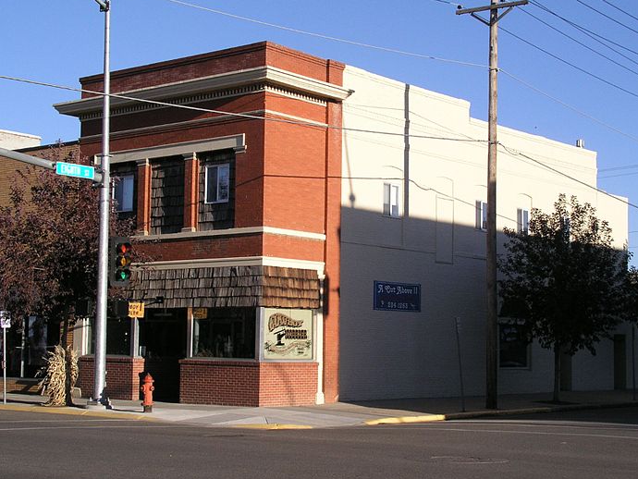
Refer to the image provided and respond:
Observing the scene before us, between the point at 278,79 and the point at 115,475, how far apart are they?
16695 mm

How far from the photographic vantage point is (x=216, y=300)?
27.5 meters

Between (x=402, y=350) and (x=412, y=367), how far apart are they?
0.84 metres

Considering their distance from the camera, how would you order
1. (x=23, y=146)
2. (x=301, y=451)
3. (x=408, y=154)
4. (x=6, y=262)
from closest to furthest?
(x=301, y=451), (x=6, y=262), (x=408, y=154), (x=23, y=146)

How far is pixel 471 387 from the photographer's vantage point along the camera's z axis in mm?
34203

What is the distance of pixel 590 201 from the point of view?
134ft

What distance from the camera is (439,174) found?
3312 centimetres

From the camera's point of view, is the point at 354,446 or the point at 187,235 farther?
the point at 187,235

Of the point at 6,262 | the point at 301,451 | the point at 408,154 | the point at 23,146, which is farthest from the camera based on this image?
the point at 23,146

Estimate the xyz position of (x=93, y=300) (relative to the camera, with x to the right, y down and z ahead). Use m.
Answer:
(-6.16, 1.66, 26.70)

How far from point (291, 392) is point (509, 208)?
44.2ft

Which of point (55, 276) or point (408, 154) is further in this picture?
point (408, 154)

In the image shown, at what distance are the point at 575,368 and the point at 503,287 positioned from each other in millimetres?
8086

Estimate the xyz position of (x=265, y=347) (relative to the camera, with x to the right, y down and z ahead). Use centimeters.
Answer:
(-146, 296, 2674)

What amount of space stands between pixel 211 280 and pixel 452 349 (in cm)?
996

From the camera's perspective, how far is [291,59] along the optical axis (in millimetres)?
27973

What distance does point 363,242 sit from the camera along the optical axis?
1181 inches

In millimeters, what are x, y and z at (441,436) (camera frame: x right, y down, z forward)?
(2444, 3937, 19389)

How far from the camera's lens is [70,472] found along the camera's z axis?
1231 cm

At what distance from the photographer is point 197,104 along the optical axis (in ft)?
93.8

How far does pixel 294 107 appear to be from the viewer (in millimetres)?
27867

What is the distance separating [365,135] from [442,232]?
5165mm

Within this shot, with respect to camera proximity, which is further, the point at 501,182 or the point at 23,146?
the point at 23,146
